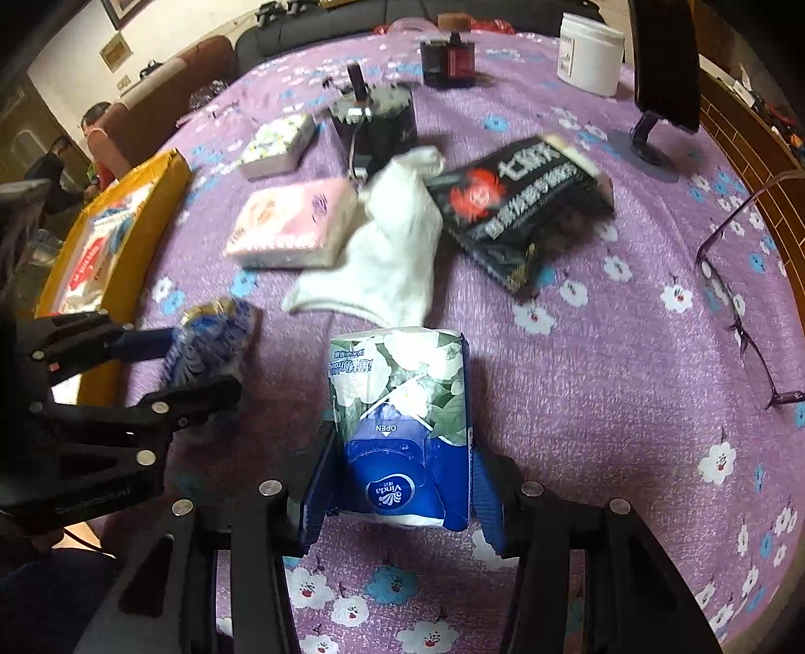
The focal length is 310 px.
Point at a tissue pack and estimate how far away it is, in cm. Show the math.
Position in the image: (398, 385)
Edges: (338, 431), (471, 427)
Apparent size = √((471 - 338)² + (431 - 427)²) = 133 px
Physical size ≈ 4.8 cm
Distance from the camera = focal length · physical size / apparent size = 310 · 4.8 / 133 = 11.2 cm
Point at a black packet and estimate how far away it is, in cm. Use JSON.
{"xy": [496, 202], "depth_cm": 13.5}
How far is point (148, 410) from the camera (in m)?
0.09
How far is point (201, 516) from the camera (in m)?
0.06
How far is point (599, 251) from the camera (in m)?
0.15
